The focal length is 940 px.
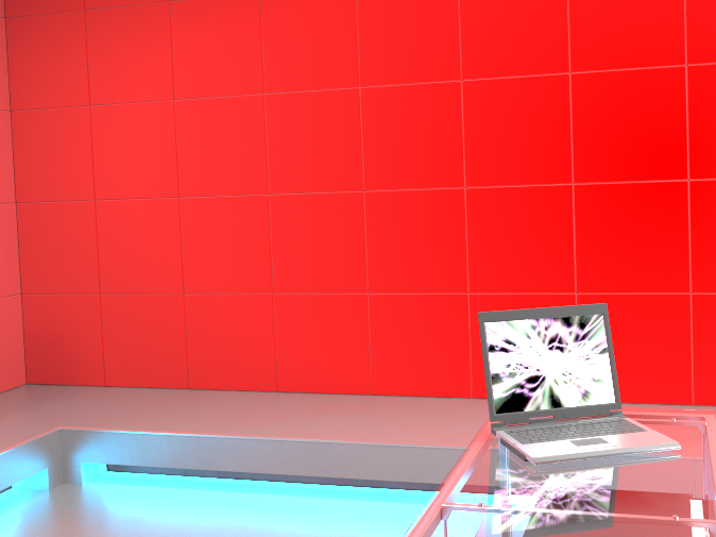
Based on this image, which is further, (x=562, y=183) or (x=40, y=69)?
(x=40, y=69)

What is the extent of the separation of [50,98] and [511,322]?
3583 mm

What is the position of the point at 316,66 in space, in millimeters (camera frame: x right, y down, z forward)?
(-204, -985, 4567)

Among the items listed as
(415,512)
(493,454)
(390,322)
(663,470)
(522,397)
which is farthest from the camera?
(390,322)

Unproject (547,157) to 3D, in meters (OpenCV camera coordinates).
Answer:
(0.87, -0.50, 4.26)

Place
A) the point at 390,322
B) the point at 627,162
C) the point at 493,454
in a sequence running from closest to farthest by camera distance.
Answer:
the point at 493,454, the point at 627,162, the point at 390,322

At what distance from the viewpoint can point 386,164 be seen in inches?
177

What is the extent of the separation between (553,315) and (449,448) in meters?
1.53

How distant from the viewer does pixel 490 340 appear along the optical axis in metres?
2.27

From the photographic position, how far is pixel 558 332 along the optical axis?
7.56 ft

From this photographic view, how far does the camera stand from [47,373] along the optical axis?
523 cm

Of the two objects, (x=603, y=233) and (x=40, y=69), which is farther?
(x=40, y=69)

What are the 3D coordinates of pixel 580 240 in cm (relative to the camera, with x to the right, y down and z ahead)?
(101, -13, 425)

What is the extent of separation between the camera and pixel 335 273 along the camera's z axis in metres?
4.64

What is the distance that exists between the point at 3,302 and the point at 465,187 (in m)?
2.56

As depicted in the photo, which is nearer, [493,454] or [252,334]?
[493,454]

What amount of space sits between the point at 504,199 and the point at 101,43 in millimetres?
2272

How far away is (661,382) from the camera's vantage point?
4.21 metres

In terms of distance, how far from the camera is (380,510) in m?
3.76

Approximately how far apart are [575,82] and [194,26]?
1.93 meters

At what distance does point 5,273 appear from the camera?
512cm

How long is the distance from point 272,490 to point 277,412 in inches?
17.2

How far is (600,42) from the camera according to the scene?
163 inches
